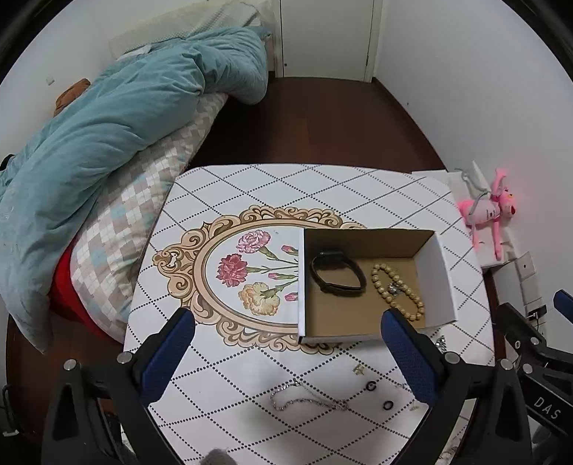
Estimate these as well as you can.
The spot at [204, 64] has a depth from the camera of 49.9 cm.
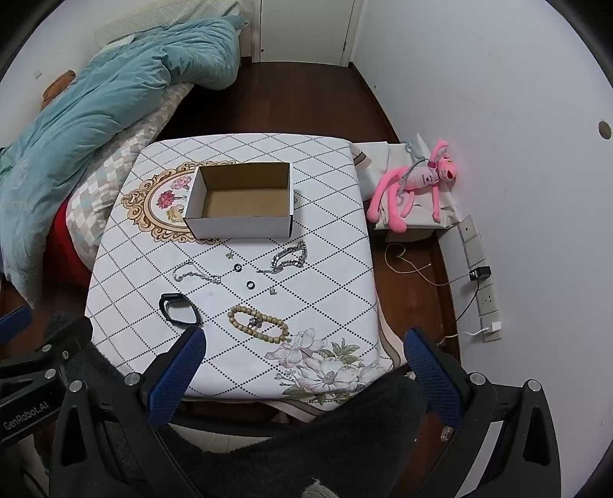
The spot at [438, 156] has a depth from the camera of 72.6 cm.
